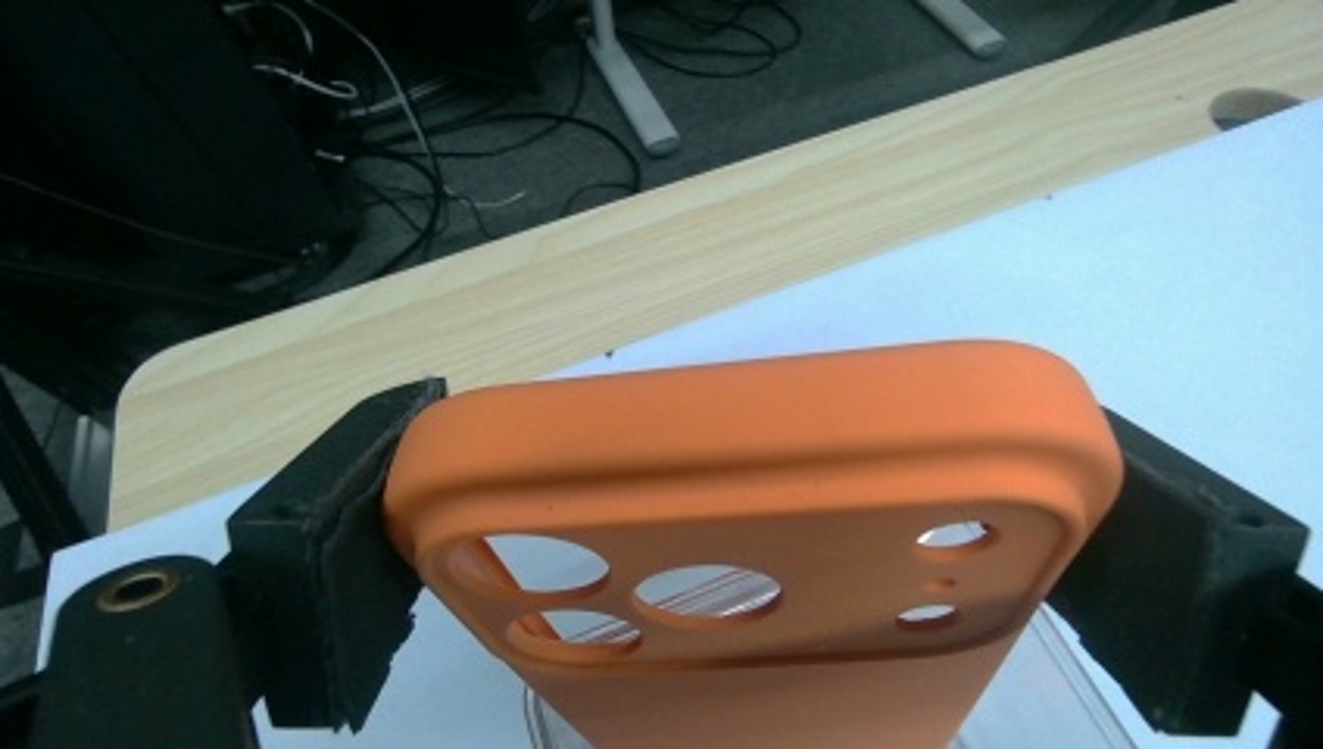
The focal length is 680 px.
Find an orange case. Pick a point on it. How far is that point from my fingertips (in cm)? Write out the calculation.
Where the fingertips would meet: at (719, 419), depth: about 11.4 cm
Orange case: at (784, 469), depth: about 6.2 cm
Forward = object depth - fingertip depth = 6.2 - 11.4 = -5.2 cm
Right of the fingertips: about 0.2 cm
Down from the fingertips: about 0.1 cm
Straight-line distance = sqrt(forward^2 + right^2 + down^2) = sqrt((-5.2)^2 + 0.2^2 + 0.1^2) = 5.2 cm
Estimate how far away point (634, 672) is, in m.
0.093
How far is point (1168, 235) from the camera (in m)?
0.273
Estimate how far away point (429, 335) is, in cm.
30.0
